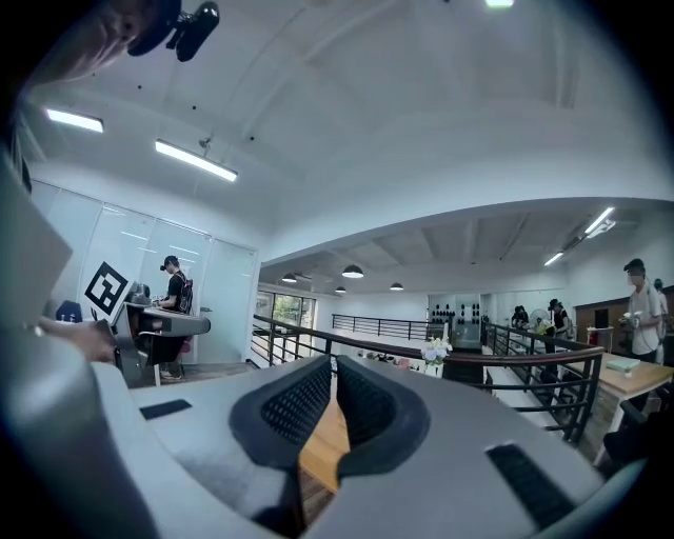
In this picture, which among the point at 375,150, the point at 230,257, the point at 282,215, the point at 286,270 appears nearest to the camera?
the point at 375,150

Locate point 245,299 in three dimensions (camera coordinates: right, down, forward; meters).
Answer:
(-1.829, 0.464, 2.949)

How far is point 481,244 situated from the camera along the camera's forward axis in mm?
4056

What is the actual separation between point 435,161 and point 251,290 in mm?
3570

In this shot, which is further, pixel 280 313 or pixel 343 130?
pixel 280 313

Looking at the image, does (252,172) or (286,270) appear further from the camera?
(286,270)

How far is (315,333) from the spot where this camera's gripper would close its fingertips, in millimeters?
1986

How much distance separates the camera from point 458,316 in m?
6.248

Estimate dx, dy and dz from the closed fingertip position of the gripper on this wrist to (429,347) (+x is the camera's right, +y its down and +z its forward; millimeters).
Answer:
(579, 388, 748)

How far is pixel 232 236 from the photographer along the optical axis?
109.84 inches

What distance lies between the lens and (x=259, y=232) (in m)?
3.207

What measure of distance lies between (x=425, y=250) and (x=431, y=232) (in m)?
1.241

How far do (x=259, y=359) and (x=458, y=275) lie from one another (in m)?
7.219

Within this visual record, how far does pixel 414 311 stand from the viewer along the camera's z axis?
21.625ft

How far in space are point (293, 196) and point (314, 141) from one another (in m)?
1.204

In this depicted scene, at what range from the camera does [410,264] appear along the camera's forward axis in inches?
258.62

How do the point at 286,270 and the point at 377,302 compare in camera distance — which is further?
the point at 377,302

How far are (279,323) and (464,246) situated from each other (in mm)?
5863

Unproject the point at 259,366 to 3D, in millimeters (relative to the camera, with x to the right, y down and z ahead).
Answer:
(-1424, 1675, 2554)

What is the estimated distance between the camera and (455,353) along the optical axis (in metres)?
0.986

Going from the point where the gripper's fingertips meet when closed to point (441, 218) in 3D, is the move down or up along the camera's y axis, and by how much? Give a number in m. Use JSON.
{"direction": "up", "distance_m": 0.581}

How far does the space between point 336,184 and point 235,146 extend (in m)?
1.937

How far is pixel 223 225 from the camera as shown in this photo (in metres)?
2.665

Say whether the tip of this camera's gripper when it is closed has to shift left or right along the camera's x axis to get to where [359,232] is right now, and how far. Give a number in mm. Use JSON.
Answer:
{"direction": "right", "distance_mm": 265}

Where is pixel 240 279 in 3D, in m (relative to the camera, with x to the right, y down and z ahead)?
(-1.919, 0.059, 2.909)

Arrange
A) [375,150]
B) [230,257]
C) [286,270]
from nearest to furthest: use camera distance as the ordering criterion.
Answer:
1. [375,150]
2. [230,257]
3. [286,270]

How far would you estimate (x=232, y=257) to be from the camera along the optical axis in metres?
2.796
